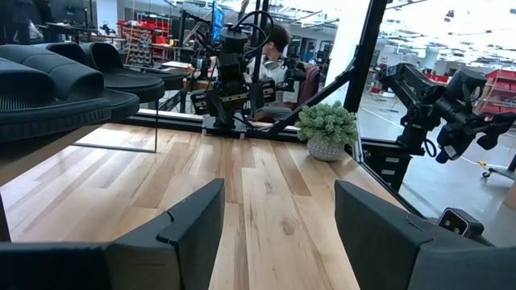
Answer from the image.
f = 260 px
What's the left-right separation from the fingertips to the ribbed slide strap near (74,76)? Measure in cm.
20.1 cm to the left
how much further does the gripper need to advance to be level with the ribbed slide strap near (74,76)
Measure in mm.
roughly 176 mm
